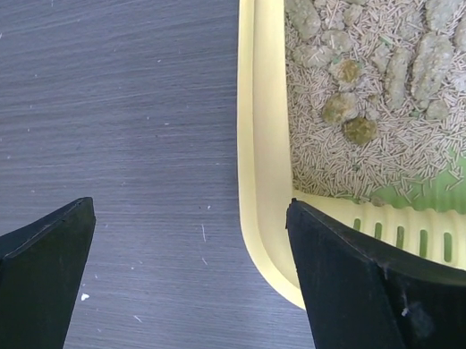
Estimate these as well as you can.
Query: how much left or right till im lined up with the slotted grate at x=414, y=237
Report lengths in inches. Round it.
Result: 5 in to the right
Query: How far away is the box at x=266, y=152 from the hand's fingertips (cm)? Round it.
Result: ~8 cm
